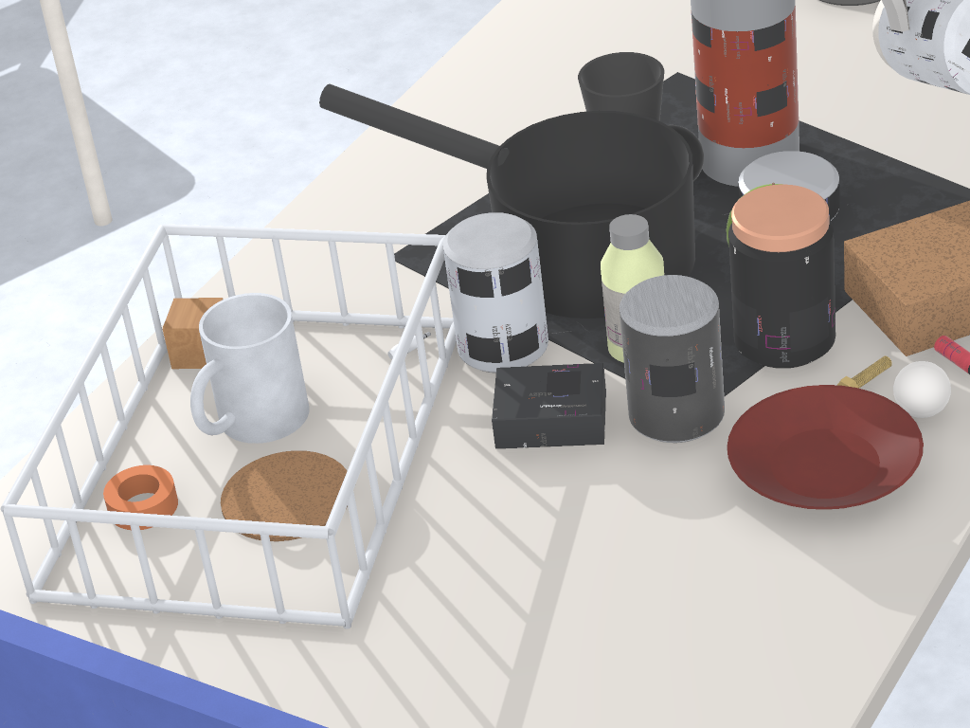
What is the true 3D distance from the bolt at pixel (867,373) to the ball at pixel (922,389)? Answer in centimeters. Use a full sentence.
Going straight from the bolt at pixel (867,373) to the ball at pixel (922,389) covers 7 centimeters.
Tell me the distance from the viewpoint to the jar at pixel (782,276). Answer in centimeters. Use a full sentence.
In camera coordinates, the jar at pixel (782,276) has a depth of 182 centimeters.
So how far away from us is the bolt at pixel (867,373) in this picture? Answer in centimeters. Use a full sentence.
The camera sees the bolt at pixel (867,373) at a depth of 184 centimeters.
So how far is point (640,70) from the jar at pixel (782,276)? Answer in centimeters. Use a full sentence.
The distance from point (640,70) to the jar at pixel (782,276) is 38 centimeters.
How far off is the ball at pixel (922,389) from whoever took this picture? Answer in centimeters. Tell me briefly.
The ball at pixel (922,389) sits 179 centimeters from the camera.
How much distance separates the camera from point (317,48)? Answer in centimeters. Tell me briefly.
The scene depth at point (317,48) is 408 centimeters.
